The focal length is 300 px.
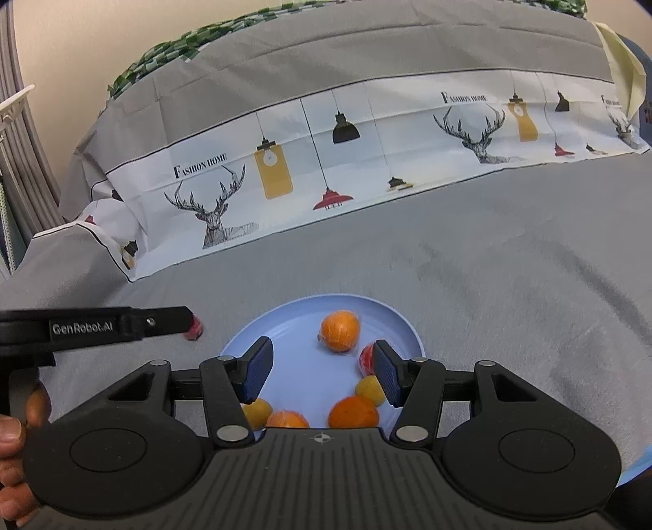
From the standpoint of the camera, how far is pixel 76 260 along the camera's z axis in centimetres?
42.0

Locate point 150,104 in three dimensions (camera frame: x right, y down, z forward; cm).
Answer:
(-41.0, -40.2, 56.2)

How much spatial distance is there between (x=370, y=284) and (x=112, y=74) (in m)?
0.971

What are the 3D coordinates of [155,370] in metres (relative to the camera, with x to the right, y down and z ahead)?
(-0.051, 0.030, 0.080)

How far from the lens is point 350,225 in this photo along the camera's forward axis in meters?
0.500

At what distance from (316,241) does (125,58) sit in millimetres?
841

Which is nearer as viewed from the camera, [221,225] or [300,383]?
[300,383]

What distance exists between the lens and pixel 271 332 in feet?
1.072

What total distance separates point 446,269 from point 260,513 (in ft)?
1.139

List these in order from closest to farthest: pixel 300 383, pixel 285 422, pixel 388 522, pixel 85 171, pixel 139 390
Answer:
pixel 388 522 → pixel 139 390 → pixel 285 422 → pixel 300 383 → pixel 85 171

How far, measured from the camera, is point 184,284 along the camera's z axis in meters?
0.484

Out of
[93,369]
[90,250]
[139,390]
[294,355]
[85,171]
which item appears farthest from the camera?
[85,171]

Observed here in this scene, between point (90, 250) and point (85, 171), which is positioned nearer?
point (90, 250)

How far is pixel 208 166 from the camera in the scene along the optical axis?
2.017ft

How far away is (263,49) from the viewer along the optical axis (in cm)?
53.0

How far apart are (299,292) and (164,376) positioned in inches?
12.36

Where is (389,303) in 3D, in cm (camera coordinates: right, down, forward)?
(7.3, 3.3, 33.0)

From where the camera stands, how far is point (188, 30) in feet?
1.923

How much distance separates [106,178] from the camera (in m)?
0.592

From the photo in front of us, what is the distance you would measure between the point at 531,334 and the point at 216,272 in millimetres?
456

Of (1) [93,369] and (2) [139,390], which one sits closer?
(2) [139,390]

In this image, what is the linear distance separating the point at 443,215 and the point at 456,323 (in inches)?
8.82

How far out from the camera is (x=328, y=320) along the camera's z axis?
0.941 feet
